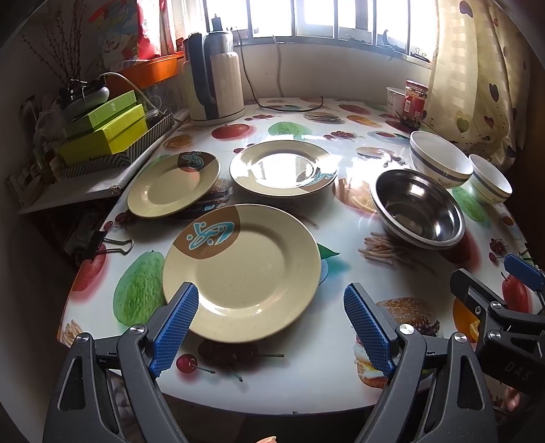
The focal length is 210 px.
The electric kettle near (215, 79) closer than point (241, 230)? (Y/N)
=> N.
